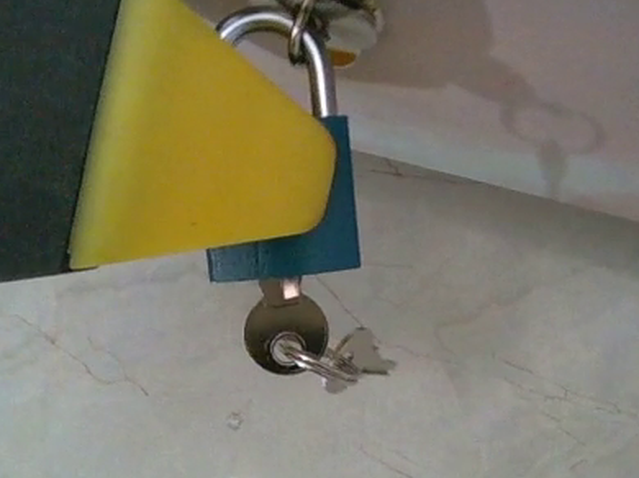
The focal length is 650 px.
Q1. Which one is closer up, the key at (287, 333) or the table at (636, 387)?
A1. The key.

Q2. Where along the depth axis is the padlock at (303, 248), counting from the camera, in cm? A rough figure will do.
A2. 10 centimetres.

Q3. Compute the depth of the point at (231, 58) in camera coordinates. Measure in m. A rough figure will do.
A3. 0.08 metres.

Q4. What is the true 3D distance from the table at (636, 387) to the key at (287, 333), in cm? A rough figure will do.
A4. 10 centimetres.

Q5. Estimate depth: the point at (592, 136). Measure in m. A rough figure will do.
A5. 0.11 metres.

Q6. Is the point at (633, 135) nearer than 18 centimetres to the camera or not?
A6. Yes.

